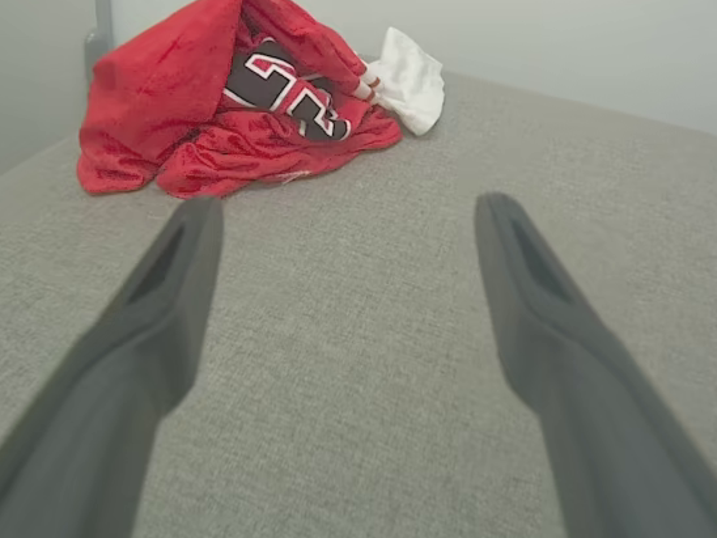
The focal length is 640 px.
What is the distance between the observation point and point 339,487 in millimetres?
233

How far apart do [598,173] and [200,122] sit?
0.809 feet

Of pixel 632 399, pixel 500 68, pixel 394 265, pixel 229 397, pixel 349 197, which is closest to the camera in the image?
pixel 632 399

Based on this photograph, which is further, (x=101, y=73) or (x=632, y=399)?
(x=101, y=73)

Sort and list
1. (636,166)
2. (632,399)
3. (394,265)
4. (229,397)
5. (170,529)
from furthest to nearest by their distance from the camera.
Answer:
(636,166) → (394,265) → (229,397) → (170,529) → (632,399)

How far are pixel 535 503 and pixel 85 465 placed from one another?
197 millimetres

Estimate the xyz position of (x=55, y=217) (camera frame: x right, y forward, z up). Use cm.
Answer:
(-15.8, 33.3, 2.7)

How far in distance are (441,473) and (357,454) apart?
0.030m

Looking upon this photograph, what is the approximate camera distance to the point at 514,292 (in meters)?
0.083

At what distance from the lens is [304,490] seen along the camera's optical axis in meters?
0.232

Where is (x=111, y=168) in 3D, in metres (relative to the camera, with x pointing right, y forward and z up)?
(-0.136, 0.348, 0.055)

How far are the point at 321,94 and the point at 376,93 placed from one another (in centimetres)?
5.2

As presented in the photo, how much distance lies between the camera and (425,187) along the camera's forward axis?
36.7cm

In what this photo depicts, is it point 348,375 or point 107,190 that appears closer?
point 348,375

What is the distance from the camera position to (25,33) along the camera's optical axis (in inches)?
29.05

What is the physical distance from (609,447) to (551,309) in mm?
18

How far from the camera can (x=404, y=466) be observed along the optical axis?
0.239m

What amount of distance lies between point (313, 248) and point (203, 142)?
8.8 centimetres

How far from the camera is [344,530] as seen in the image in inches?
8.83

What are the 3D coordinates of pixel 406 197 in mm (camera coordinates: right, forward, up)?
(26, 356, 41)

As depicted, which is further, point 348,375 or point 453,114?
point 453,114

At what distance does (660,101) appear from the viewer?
0.654m

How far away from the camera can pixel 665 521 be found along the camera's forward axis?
0.195 feet
